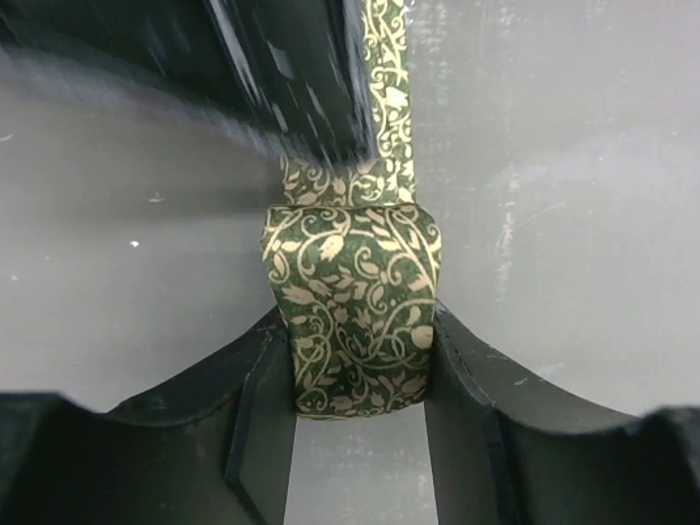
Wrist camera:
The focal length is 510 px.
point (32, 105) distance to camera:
16 centimetres
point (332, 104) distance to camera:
11 centimetres
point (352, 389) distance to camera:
12 centimetres
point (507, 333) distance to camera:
17 centimetres
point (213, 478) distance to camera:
6 centimetres
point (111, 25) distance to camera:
8 centimetres
